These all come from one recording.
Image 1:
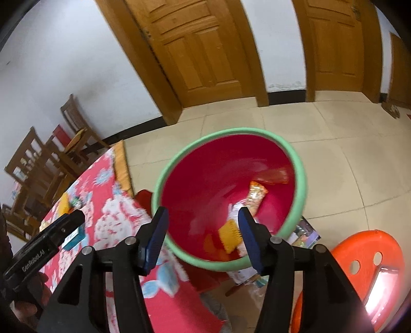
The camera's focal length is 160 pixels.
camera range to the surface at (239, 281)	32.4 centimetres.
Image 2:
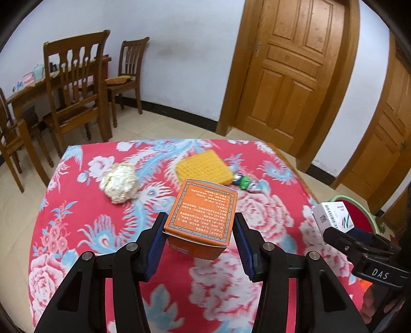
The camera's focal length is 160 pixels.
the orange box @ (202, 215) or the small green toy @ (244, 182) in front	The orange box.
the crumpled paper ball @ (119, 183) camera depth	19.2 centimetres.
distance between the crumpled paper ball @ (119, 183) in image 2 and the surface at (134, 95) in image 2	189.1 centimetres.
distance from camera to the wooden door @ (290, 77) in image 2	108.6 centimetres.
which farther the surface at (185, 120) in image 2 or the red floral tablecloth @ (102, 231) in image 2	The surface at (185, 120) in image 2.
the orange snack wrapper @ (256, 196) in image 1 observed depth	40.9 centimetres.
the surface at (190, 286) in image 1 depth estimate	16.8 centimetres.
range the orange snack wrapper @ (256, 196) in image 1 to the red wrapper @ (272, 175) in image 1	9.8 centimetres.
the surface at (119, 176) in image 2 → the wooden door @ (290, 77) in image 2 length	157.1 centimetres.
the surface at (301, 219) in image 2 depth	24.8 centimetres.
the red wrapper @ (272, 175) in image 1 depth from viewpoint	33.2 centimetres.
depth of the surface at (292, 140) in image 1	89.2 centimetres.
